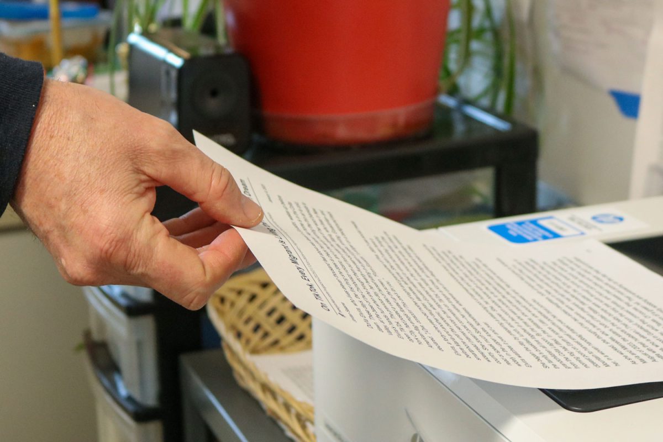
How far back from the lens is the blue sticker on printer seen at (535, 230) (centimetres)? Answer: The blue sticker on printer seen at (535, 230) sits about 91.8 centimetres away.
